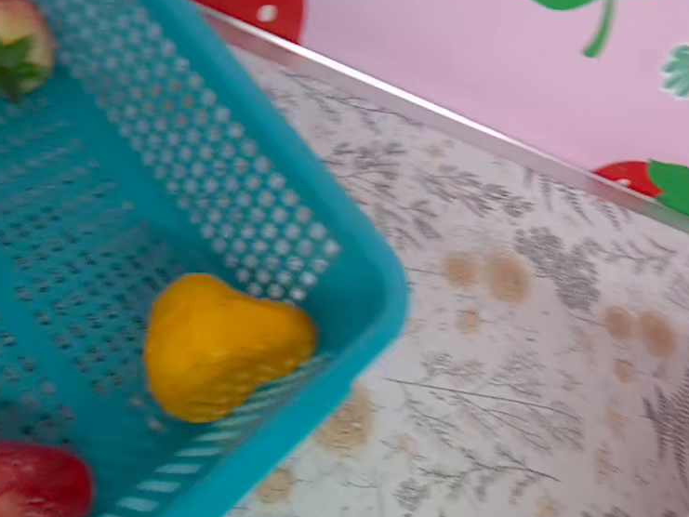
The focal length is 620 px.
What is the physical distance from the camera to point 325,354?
30.1 centimetres

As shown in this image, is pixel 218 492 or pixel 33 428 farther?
pixel 33 428

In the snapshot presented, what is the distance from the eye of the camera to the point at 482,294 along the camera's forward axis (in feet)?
1.476

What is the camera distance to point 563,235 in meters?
0.503

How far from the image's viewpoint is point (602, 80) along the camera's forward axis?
49.7 centimetres

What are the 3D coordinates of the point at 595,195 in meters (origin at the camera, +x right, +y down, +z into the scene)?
(0.226, -0.051, 0.539)

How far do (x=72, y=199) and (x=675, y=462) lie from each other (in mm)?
447

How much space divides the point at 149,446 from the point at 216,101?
0.169 metres

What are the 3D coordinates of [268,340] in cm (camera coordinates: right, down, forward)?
(-3.5, 3.9, 30.8)

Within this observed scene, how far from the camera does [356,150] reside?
1.542 feet

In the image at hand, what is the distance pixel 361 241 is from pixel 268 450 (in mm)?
104

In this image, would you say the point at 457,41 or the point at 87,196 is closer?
the point at 87,196

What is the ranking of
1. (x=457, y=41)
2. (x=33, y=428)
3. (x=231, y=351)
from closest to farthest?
(x=231, y=351) < (x=33, y=428) < (x=457, y=41)

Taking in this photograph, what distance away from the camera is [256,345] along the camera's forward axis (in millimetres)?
307

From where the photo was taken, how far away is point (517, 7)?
0.460 meters

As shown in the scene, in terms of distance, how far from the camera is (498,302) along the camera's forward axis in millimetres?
452

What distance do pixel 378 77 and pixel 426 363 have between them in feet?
0.781

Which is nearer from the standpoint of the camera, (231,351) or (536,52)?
(231,351)

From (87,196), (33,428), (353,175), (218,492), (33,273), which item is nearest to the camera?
(218,492)

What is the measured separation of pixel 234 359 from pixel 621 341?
0.324 metres

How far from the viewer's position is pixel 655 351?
48.3 centimetres

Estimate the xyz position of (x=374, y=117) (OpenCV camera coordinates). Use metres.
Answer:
(0.025, -0.099, 0.489)

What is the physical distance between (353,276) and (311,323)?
3.1 cm
